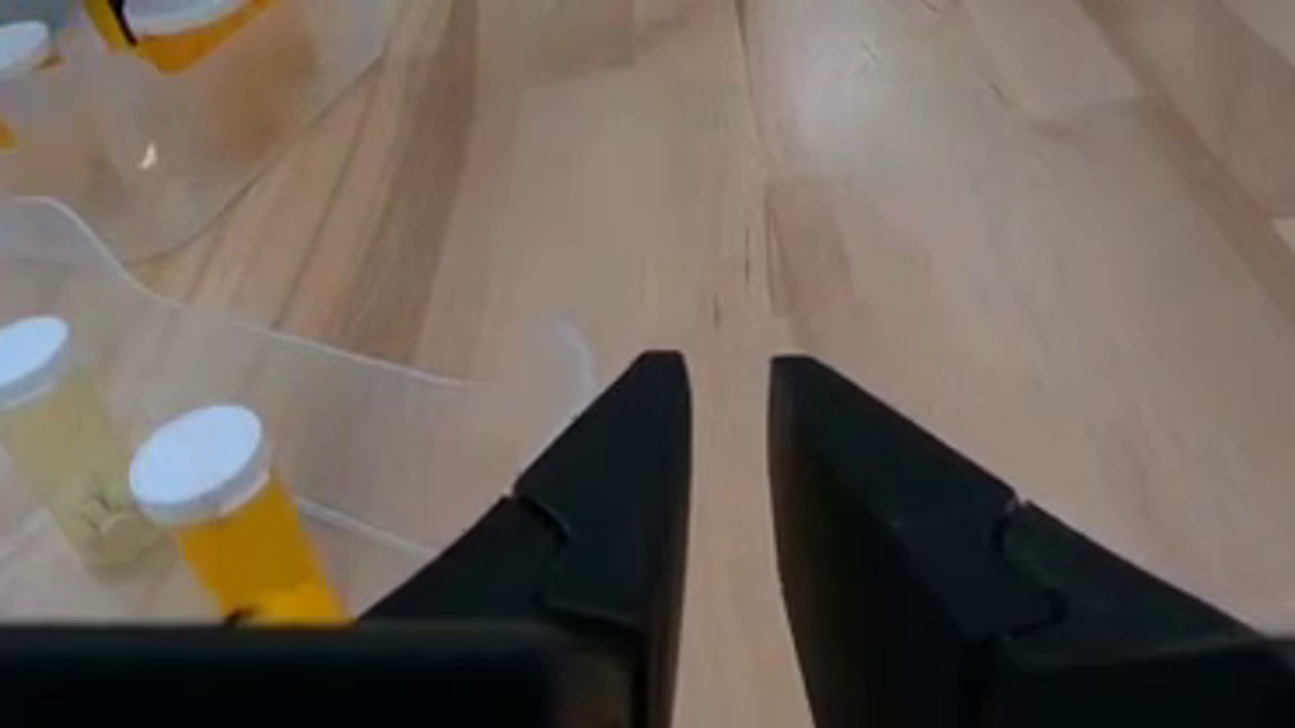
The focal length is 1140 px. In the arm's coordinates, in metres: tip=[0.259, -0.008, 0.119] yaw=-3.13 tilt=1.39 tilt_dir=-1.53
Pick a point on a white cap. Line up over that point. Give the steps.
White cap: pixel (201, 460)
Spot straight below the gripper: below the picture
Offset right in the picture ≈ -0.108 m
Offset up in the picture ≈ 0.081 m
Picture right, in the arm's axes = (cos(yaw), sin(yaw)) = (cos(-3.13), sin(-3.13)) = (-1.000, -0.012)
Picture up, in the arm's axes = (-sin(yaw), cos(yaw)) = (0.012, -1.000)
Move = offset right * picture right + offset up * picture up = -0.108 * (-1.000, -0.012) + 0.081 * (0.012, -1.000) = (0.109, -0.080) m
Goal = tip + move = (0.259, -0.008) + (0.109, -0.080) = (0.368, -0.088) m
Distance to move = sqrt(0.109^2 + (-0.080)^2) = 0.135 m
Lined up already (within 0.02 m)? 0.135 >= 0.02, so no
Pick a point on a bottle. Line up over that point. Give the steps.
Bottle: pixel (22, 383)
Spot straight below the gripper: below the picture
Offset right in the picture ≈ -0.165 m
Offset up in the picture ≈ 0.118 m
Picture right, in the arm's axes = (cos(yaw), sin(yaw)) = (cos(-3.13), sin(-3.13)) = (-1.000, -0.012)
Picture up, in the arm's axes = (-sin(yaw), cos(yaw)) = (0.012, -1.000)
Move = offset right * picture right + offset up * picture up = -0.165 * (-1.000, -0.012) + 0.118 * (0.012, -1.000) = (0.166, -0.116) m
Goal = tip + move = (0.259, -0.008) + (0.166, -0.116) = (0.425, -0.124) m
Distance to move = sqrt(0.166^2 + (-0.116)^2) = 0.203 m
Lined up already (within 0.02 m)? 0.203 >= 0.02, so no
